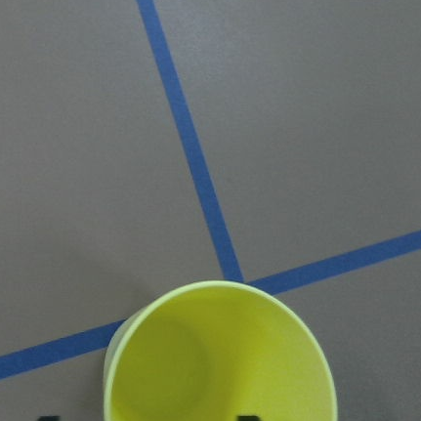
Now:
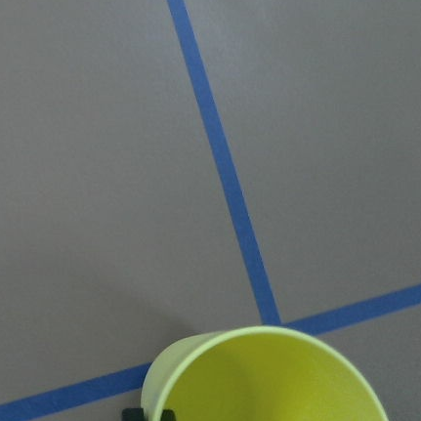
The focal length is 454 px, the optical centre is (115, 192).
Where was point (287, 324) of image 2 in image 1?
[249, 283]
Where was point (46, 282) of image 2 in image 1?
[10, 247]
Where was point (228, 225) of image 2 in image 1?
[190, 188]
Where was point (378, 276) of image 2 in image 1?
[339, 236]
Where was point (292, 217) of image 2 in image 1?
[254, 179]
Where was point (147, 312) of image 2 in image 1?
[111, 273]
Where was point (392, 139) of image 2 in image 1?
[351, 103]
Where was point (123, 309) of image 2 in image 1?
[87, 271]
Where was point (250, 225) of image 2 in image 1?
[212, 188]
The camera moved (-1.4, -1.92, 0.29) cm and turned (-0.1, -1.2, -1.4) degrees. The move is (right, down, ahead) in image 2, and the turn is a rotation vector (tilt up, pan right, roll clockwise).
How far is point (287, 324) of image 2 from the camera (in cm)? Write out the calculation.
Match in image 1: (249, 283)
Lens distortion: small
With the camera's turn undone = (249, 283) rotated by (0.1, 1.2, 1.4) degrees = (257, 286)
Disparity in y = 286 - 324 = -38 px
Pixels from centre = 286 - 192 = 94 px
Depth = (focal length × move down - pixels from centre × move ahead) / disparity = (454 × (-1.92) - 94 × 0.29) / (-38) = (-871.68 - 27.26) / (-38) = -898.94 / (-38) = 23.7 cm
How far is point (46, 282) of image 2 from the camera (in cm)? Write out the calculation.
Match in image 1: (10, 247)
Lens distortion: small
With the camera's turn undone = (10, 247) rotated by (0.1, 1.2, 1.4) degrees = (19, 243)
Disparity in y = 243 - 282 = -39 px
Pixels from centre = 243 - 192 = 51 px
Depth = (focal length × move down - pixels from centre × move ahead) / disparity = (454 × (-1.92) - 51 × 0.29) / (-39) = (-871.68 - 14.79) / (-39) = -886.47 / (-39) = 22.7 cm
